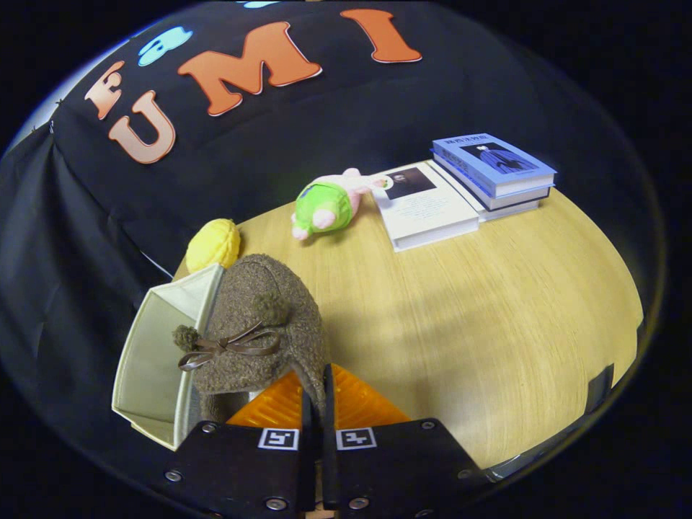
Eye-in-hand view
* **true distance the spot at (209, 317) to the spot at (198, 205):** 710 millimetres
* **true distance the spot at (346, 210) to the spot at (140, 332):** 441 millimetres
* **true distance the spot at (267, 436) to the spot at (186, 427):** 152 millimetres
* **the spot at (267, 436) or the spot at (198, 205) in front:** the spot at (267, 436)
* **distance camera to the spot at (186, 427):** 112 millimetres
